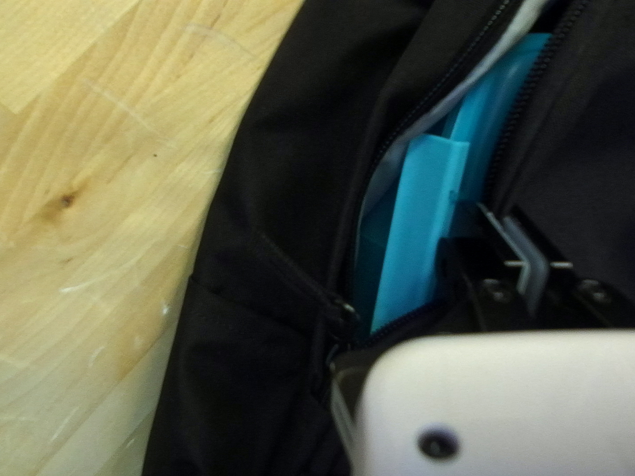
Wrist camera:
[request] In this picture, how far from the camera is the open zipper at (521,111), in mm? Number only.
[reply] 149
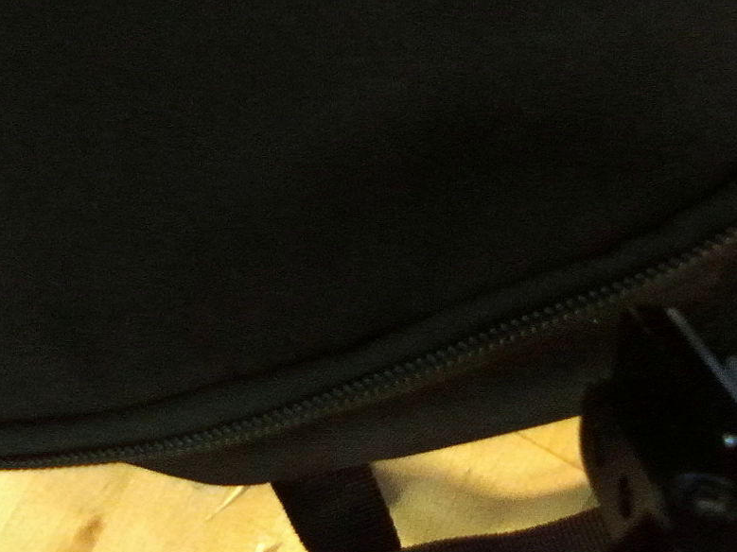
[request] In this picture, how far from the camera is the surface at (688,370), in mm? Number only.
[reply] 137
